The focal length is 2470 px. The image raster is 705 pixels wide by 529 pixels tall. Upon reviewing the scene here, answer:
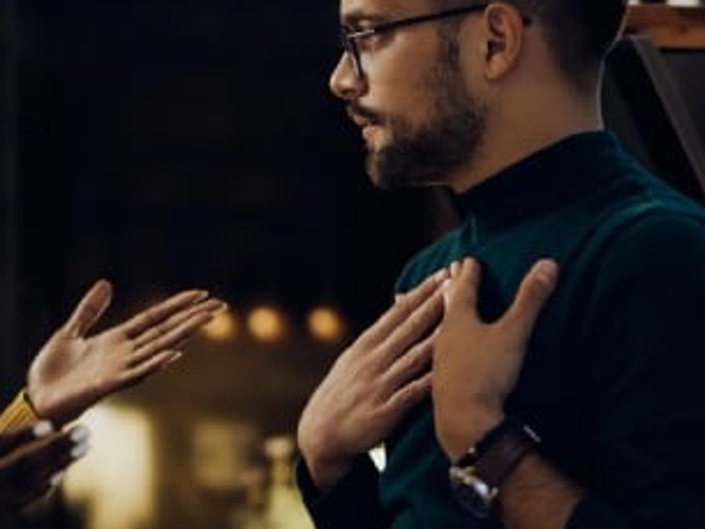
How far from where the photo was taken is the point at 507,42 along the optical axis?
1.84m

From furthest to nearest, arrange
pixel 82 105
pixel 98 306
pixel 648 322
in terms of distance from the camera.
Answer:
pixel 82 105 > pixel 98 306 > pixel 648 322

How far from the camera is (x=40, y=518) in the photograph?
139 inches

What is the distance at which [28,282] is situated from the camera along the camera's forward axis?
3.52 m

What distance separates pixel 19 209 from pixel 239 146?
1.16 ft

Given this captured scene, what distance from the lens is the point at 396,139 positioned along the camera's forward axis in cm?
188

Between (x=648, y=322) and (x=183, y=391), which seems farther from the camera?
(x=183, y=391)

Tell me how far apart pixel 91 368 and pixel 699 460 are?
0.56m

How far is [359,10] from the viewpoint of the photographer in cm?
189

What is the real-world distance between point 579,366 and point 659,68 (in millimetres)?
935

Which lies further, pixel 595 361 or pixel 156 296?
pixel 156 296

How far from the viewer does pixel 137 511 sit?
3612 mm

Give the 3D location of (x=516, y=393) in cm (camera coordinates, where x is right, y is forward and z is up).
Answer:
(12, 177, -9)

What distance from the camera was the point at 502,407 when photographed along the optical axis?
1.73m

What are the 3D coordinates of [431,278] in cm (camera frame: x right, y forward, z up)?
(6, 189, -1)

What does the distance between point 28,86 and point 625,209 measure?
1.87 meters

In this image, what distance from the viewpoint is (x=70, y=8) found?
11.6ft

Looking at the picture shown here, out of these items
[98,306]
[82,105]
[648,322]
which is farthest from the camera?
[82,105]

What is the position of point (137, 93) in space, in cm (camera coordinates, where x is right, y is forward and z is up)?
(-31, 359, 25)

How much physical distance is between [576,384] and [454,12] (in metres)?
0.30

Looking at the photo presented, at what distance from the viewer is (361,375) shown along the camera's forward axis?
188 centimetres

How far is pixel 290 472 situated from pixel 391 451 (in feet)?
5.58
